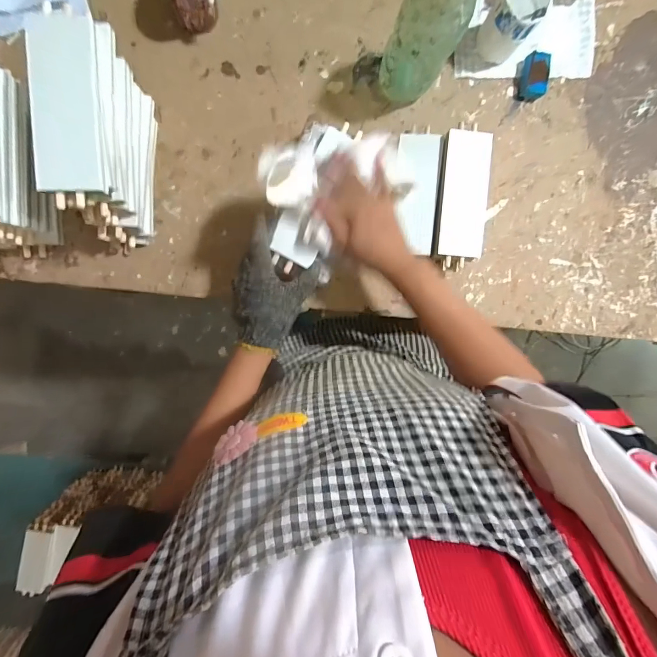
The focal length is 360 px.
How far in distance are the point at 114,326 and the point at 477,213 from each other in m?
1.27

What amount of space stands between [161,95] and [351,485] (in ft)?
1.89

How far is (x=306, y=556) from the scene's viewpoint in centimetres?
18.9

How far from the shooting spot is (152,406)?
1.42 metres

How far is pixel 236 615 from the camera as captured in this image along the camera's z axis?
17.5cm

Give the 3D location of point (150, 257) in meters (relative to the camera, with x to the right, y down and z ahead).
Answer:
(-0.259, -0.104, 0.524)

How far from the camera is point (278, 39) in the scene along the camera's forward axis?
53.0 cm

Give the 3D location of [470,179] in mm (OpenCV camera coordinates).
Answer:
(205, -214, 518)

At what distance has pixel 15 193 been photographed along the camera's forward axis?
1.423 feet

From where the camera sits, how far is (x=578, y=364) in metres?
1.55

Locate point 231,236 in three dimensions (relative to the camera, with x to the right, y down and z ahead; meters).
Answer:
(-0.145, -0.138, 0.539)

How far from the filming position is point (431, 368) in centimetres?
55.7

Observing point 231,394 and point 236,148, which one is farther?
point 236,148

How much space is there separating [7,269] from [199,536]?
515 mm

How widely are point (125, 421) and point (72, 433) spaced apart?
0.18 metres

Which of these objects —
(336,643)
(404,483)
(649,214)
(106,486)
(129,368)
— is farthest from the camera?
(129,368)

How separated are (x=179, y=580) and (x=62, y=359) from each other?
137.6cm

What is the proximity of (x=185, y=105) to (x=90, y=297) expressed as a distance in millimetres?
989

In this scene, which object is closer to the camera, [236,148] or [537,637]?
[537,637]

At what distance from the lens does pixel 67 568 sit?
290 mm

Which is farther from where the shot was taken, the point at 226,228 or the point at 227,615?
the point at 226,228

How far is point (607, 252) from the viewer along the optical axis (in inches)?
23.75

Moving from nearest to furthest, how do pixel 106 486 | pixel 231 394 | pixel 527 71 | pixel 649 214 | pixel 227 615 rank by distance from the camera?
pixel 227 615 → pixel 231 394 → pixel 527 71 → pixel 649 214 → pixel 106 486
